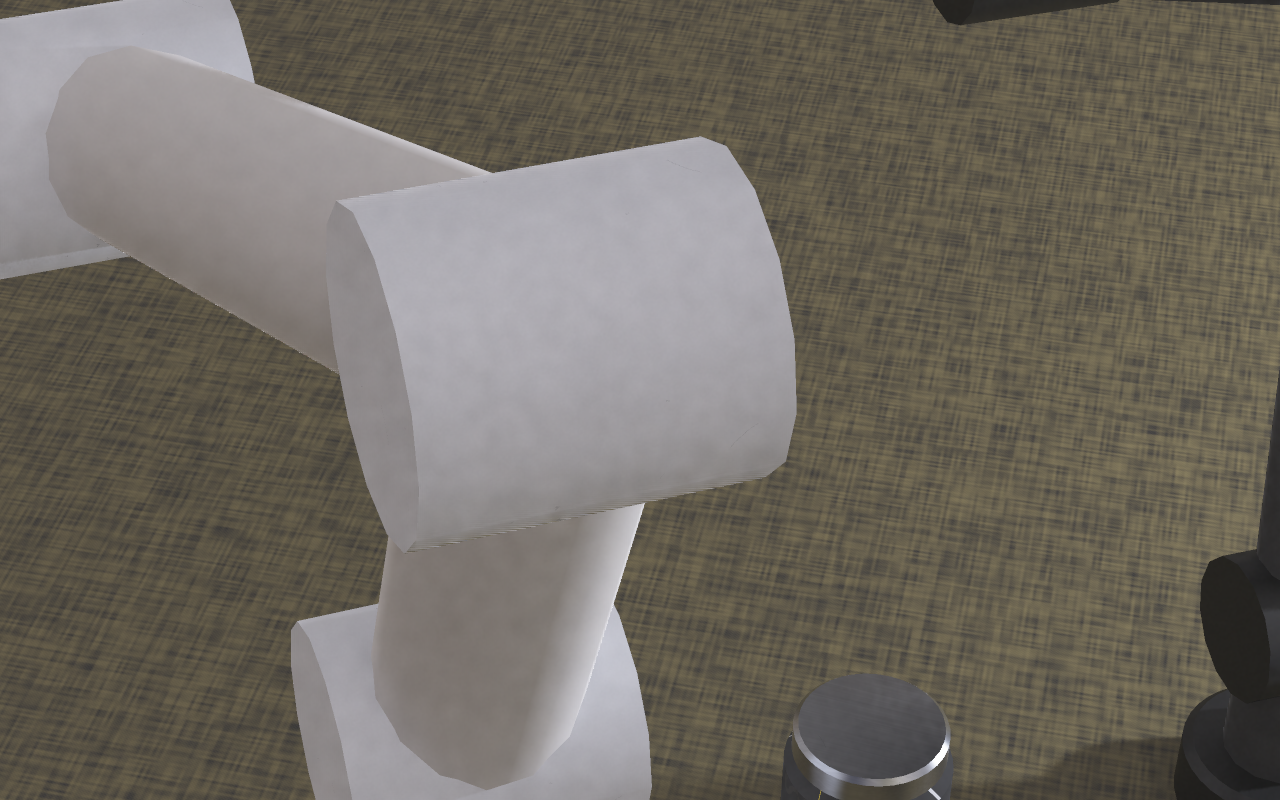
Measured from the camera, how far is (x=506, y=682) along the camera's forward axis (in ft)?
2.978

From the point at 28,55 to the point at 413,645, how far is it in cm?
30.4

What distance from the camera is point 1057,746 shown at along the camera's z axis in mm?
1291

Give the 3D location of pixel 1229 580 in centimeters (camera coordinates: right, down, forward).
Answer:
(24.6, 7.5, 118.6)

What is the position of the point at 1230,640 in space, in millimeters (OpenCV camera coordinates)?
(248, 101, 1195)

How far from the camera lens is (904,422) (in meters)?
1.471

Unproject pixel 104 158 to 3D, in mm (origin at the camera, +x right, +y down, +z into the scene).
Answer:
(-190, -86, 1006)

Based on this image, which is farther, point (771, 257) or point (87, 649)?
point (87, 649)

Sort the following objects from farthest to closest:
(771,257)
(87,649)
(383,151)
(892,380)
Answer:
(892,380)
(87,649)
(383,151)
(771,257)

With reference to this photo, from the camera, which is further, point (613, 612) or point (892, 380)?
point (892, 380)

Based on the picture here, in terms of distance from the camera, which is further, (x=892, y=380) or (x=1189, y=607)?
(x=892, y=380)

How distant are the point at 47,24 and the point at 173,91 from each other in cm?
11.3

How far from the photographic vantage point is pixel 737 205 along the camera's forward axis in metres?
0.771

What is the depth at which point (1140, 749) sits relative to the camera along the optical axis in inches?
50.79

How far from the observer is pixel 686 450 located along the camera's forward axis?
77.4 cm

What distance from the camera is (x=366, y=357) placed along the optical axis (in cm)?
78.4

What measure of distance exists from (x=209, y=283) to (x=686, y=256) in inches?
9.30

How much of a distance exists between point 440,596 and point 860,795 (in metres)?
0.301

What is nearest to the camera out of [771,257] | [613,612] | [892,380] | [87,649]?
[771,257]

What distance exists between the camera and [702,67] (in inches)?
68.37

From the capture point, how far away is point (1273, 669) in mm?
1164

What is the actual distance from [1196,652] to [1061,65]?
0.520 m

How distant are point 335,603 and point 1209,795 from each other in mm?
418
